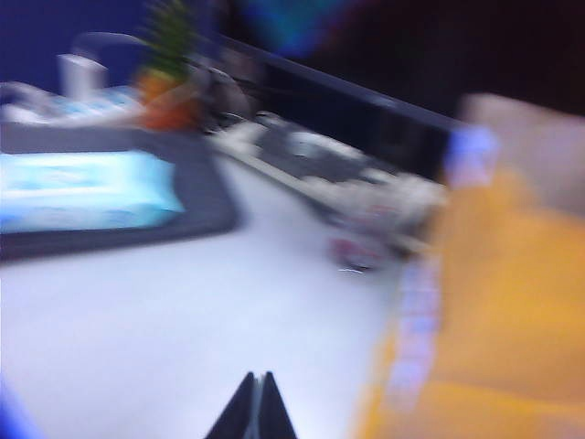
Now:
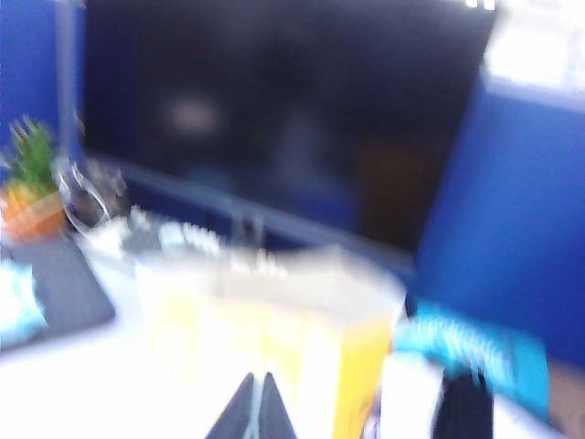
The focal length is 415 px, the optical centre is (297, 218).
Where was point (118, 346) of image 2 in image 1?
[248, 249]
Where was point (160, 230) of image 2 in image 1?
[293, 133]
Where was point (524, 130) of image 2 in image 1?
out of view
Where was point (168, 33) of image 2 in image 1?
out of view
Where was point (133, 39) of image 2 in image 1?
out of view
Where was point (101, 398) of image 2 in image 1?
[230, 302]
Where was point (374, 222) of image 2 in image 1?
out of view
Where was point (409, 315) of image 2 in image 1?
out of view
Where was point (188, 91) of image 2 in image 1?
out of view
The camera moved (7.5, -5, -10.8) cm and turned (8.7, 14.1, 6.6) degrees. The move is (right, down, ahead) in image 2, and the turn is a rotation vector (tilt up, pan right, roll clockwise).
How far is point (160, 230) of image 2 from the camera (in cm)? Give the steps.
Match in image 1: (293, 133)
Lens distortion: small
Corrected for the turn = (293, 133) rotated by (-8.7, -14.1, -6.6) degrees = (183, 202)
Shift in y = 202 - 230 = -28 px
Pixels from centre = 202 - 218 = -16 px
Depth = (focal length * move down - pixels from centre * move ahead) / shift = (415 * (-5) - (-16) * (-10.8)) / (-28) = (-2075 - 172.8) / (-28) = -2247.8 / (-28) = 80.3 cm
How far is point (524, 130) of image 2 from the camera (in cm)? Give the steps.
Match in image 1: out of view, so can't triangulate
Estimated depth ≈ 58.7 cm
